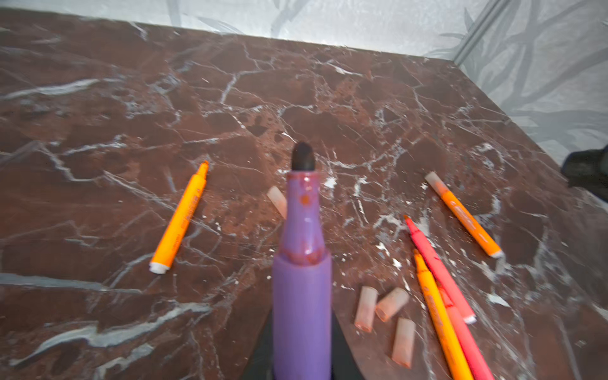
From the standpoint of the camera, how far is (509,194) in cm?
37.6

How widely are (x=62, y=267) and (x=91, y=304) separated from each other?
0.042 meters

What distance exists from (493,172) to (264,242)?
0.441 metres

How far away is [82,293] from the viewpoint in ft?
0.574

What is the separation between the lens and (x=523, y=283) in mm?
281

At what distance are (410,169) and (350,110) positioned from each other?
14.7cm

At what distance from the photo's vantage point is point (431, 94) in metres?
0.512

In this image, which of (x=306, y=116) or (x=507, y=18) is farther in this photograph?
(x=507, y=18)

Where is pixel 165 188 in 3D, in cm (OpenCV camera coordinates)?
(-15.3, -0.1, 23.8)

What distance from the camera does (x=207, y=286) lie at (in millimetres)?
198

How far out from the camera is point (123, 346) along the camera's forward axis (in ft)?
0.538

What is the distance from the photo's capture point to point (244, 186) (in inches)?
10.30

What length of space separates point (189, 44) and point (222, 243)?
1.212 ft

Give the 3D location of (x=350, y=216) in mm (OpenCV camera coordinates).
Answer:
(60, 33, 274)

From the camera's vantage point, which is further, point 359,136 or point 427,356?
point 359,136

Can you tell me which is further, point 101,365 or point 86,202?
point 86,202

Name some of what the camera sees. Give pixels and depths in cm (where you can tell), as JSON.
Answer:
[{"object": "worktop", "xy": [98, 132], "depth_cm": 25.5}, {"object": "bare-tipped orange pen", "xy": [179, 219], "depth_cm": 21.0}, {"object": "purple pen", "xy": [301, 263]}]

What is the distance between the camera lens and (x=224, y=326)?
185mm
